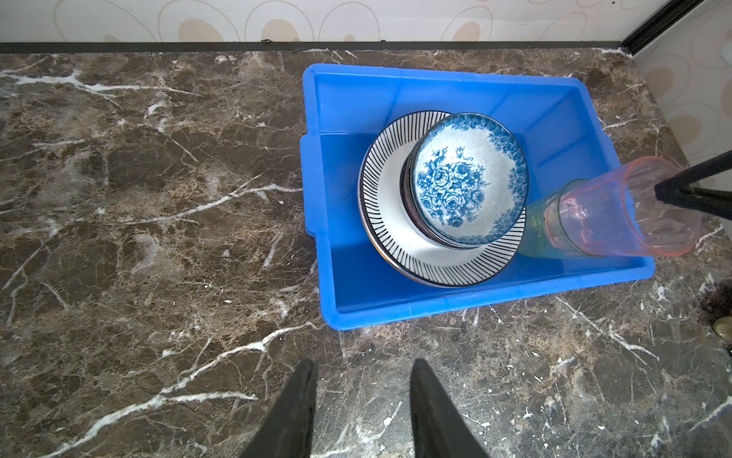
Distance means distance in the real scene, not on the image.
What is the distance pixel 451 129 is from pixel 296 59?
0.27 metres

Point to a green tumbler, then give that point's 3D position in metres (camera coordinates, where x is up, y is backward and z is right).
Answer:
[543, 225], at (0.003, -0.299, 0.210)

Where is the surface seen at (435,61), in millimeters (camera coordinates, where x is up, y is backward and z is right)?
(262, -429, 122)

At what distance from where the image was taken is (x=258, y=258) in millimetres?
298

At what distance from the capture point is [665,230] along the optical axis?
22.1 centimetres

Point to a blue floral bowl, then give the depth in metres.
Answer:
(463, 178), 0.285 metres

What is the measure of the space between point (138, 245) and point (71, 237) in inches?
2.50

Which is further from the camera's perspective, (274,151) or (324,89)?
(274,151)

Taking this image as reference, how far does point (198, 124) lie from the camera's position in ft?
1.07

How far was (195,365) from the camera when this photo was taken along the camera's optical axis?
26.1 centimetres

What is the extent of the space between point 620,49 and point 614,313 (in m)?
0.52

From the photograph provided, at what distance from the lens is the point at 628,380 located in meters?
0.35

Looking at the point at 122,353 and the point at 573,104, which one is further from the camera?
the point at 573,104

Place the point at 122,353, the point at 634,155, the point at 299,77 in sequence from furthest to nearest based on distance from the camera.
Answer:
the point at 634,155, the point at 299,77, the point at 122,353

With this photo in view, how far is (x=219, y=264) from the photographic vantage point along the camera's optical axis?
28.9cm

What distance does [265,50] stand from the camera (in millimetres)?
372

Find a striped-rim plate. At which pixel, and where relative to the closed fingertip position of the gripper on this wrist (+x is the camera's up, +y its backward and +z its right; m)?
(390, 221), offset (0.058, -0.207, 0.034)

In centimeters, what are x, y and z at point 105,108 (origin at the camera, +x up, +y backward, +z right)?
(13.6, -30.9, -31.1)

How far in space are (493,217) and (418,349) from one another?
16.6 centimetres

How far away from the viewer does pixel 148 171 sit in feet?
0.98
